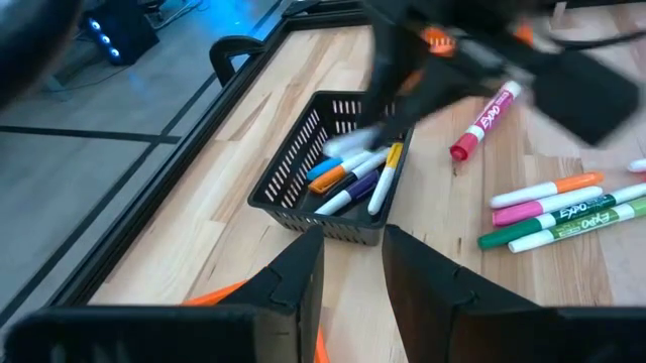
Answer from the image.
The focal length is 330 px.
- Fingertips: closer than 20 cm to the red marker at pixel (488, 119)? Yes or no?
- no
- the black basket at pixel (303, 151) less than 50 cm from the end effector fingertips
Yes or no?
- yes
